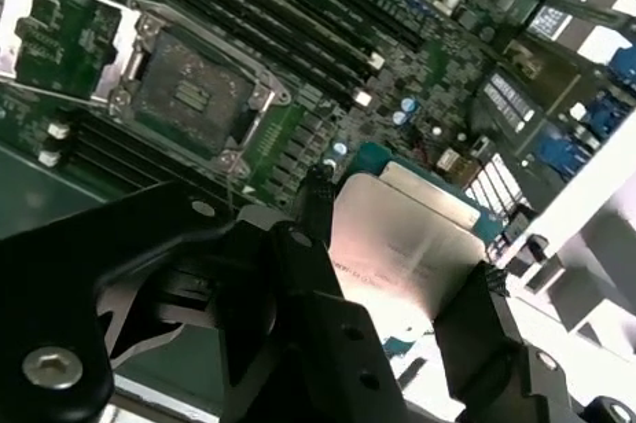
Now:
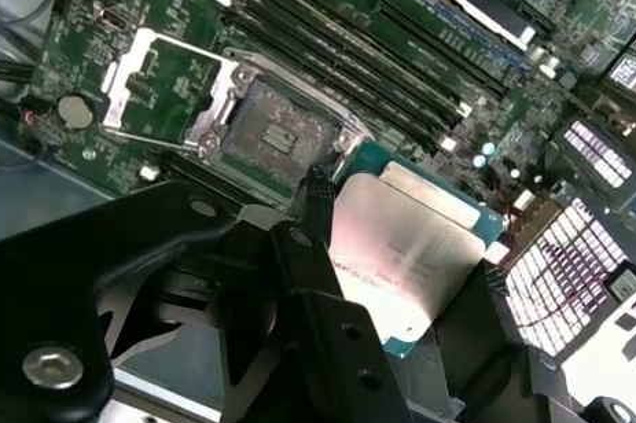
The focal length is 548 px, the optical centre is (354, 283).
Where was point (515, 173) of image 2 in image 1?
[437, 131]
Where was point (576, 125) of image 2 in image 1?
[495, 78]
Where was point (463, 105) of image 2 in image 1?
[375, 55]
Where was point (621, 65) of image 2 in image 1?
[542, 14]
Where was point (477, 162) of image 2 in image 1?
[397, 119]
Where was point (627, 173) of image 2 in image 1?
[528, 116]
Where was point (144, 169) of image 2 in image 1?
[52, 127]
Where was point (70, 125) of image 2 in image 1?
out of view
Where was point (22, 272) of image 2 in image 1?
on the gripper
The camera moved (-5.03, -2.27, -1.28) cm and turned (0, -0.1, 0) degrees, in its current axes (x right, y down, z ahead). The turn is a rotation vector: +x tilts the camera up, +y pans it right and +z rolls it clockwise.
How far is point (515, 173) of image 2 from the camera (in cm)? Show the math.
In image 1: (437, 131)
Lens distortion: small
With the camera's turn undone = (437, 131) rotated by (0, 0.1, 0) degrees = (438, 131)
Disparity in x = 438 - 515 = -77 px
Pixels from centre = 438 - 354 = 84 px
Depth = (focal length * move right - pixels from centre * move ahead) / disparity = (548 * (-5.03) - 84 * (-1.28)) / (-77) = (-2756.44 - (-107.52)) / (-77) = -2648.92 / (-77) = 34.4 cm
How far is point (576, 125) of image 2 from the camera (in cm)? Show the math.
In image 1: (495, 78)
Lens distortion: small
With the camera's turn undone = (495, 78) rotated by (0, 0.1, 0) degrees = (496, 78)
Disparity in x = 496 - 576 = -80 px
Pixels from centre = 496 - 354 = 142 px
Depth = (focal length * move right - pixels from centre * move ahead) / disparity = (548 * (-5.03) - 142 * (-1.28)) / (-80) = (-2756.44 - (-181.76)) / (-80) = -2574.68 / (-80) = 32.2 cm
